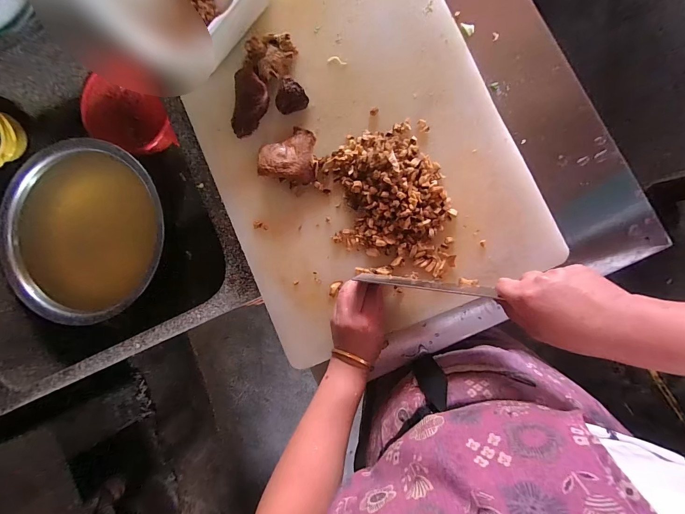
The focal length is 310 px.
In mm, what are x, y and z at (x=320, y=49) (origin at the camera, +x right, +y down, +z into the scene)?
(-32, -296, 448)

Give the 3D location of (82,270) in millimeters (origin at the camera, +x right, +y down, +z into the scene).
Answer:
(-577, 30, 699)

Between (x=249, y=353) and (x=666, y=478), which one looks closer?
(x=666, y=478)

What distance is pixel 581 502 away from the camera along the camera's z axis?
16.8 centimetres

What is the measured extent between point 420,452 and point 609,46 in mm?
1806

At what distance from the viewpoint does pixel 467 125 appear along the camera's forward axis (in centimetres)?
42.2

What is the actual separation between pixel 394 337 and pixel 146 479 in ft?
3.51

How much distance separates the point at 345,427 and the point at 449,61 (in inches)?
18.97

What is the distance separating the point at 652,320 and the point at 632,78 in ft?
5.20

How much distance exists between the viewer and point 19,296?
1.957 ft

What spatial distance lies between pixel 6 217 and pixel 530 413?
87.8 cm

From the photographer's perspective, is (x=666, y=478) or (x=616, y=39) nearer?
(x=666, y=478)

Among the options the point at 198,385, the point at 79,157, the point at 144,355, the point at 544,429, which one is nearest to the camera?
the point at 544,429

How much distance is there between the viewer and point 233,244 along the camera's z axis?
470 mm

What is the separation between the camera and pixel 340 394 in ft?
1.19

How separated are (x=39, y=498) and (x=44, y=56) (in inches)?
34.12

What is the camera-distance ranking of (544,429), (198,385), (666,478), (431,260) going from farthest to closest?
(198,385) → (431,260) → (544,429) → (666,478)

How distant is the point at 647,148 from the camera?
1.27 meters

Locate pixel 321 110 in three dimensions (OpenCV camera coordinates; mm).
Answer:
(-30, -210, 450)

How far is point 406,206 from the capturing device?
1.335 ft

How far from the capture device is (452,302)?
41.7 cm

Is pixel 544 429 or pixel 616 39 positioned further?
pixel 616 39

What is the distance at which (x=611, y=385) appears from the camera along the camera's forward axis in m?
1.20
